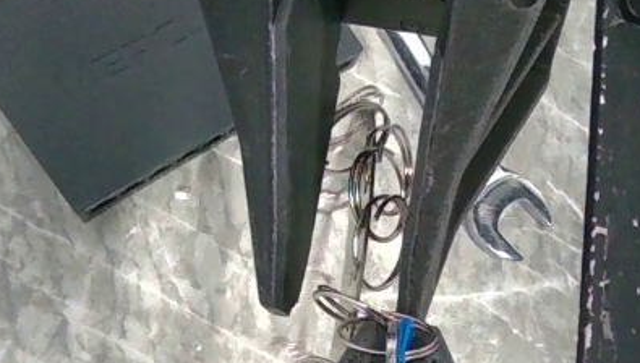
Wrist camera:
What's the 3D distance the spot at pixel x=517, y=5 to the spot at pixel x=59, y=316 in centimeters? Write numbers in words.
twenty-eight centimetres

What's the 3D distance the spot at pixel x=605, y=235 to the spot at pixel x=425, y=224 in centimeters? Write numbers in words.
thirty centimetres

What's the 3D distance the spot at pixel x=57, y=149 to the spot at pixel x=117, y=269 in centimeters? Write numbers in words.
six centimetres

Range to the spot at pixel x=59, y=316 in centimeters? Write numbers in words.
thirty-four centimetres

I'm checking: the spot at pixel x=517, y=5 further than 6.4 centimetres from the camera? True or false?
true

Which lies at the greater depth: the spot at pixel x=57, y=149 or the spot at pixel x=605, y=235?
the spot at pixel x=605, y=235

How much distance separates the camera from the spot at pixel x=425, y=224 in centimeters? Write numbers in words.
fourteen centimetres

